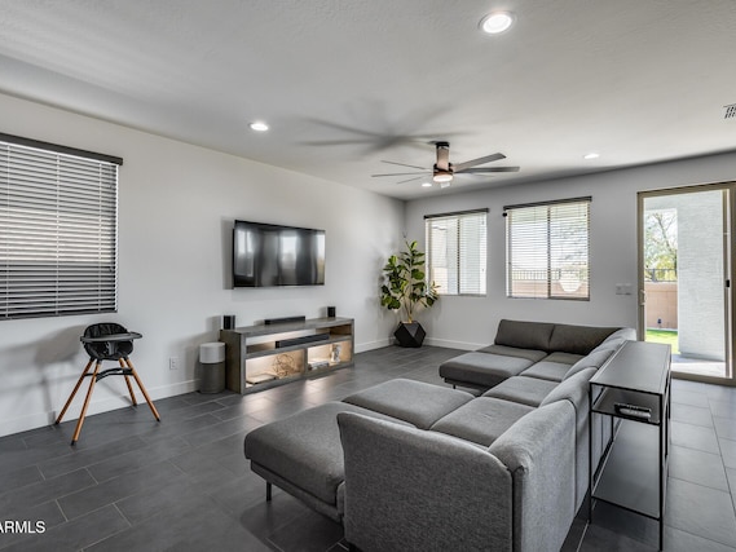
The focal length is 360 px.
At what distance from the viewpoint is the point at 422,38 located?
86.1 inches

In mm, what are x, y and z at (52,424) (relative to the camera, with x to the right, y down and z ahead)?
(-2716, 1280, 3134)

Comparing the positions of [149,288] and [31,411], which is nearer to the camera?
[31,411]

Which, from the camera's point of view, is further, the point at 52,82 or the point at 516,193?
the point at 516,193

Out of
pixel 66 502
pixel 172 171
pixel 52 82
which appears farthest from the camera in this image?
pixel 172 171

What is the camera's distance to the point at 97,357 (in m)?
3.00

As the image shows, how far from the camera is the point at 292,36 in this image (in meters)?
2.17

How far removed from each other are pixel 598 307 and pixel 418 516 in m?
4.90

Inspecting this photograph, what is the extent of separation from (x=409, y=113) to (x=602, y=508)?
10.3ft

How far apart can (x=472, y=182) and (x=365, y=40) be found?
3890 mm

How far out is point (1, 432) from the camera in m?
2.92

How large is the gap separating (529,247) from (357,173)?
2.92 meters

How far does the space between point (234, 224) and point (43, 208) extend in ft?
5.63

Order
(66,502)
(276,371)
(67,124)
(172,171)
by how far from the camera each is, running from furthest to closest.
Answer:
(276,371)
(172,171)
(67,124)
(66,502)

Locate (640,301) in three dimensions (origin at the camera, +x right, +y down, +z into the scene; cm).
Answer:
(361, 34, 483)

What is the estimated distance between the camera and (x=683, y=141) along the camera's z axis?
3.90 metres

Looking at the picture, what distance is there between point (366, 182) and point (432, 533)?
5038 millimetres

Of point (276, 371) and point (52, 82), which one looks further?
point (276, 371)

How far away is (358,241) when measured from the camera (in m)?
6.13

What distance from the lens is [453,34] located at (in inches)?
84.5

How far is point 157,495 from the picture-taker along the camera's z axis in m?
2.16

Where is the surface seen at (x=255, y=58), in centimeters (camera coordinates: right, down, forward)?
(-74, -143, 240)

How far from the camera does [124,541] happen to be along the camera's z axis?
5.86 feet
